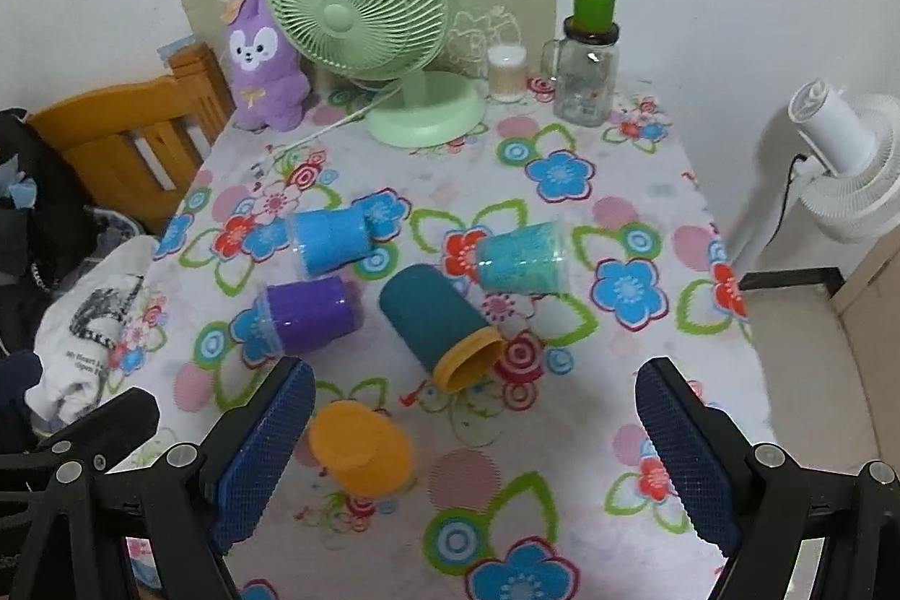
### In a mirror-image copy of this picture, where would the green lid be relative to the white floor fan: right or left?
Right.

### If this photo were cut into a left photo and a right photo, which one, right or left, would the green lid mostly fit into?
Right.

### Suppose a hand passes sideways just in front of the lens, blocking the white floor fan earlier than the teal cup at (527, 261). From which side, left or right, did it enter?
Right.

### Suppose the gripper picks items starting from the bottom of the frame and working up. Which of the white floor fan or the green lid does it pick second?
The green lid.

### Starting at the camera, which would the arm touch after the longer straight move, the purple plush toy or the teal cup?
The purple plush toy.

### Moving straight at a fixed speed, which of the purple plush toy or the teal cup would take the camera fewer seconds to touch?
The teal cup.

